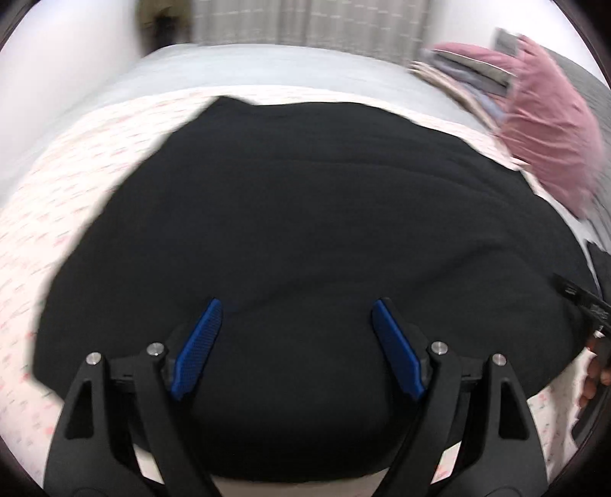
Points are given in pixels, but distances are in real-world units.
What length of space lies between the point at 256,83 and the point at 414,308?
520 mm

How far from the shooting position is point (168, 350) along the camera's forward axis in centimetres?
6.7

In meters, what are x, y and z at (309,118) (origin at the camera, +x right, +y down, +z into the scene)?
(0.016, -0.145, 0.246)

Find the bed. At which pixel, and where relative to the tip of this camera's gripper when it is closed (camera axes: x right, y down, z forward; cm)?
[267,65], offset (-8.4, -57.2, 42.7)

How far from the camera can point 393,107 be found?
1.363 feet

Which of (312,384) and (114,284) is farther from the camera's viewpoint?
(114,284)

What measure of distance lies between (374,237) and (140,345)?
0.149 metres

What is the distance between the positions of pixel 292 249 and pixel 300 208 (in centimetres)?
3.3

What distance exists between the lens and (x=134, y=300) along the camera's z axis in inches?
4.24

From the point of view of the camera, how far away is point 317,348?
0.334 feet

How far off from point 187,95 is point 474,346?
54.4 centimetres

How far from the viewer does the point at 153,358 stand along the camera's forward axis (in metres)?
0.061

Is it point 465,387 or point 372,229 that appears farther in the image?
point 372,229

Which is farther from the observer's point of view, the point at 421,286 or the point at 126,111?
the point at 126,111

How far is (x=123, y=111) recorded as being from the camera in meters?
0.334

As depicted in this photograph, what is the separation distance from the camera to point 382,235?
144 mm

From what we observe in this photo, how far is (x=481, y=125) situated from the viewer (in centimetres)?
52.7

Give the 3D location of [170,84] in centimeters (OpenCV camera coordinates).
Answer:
(-32.4, -41.1, 43.9)
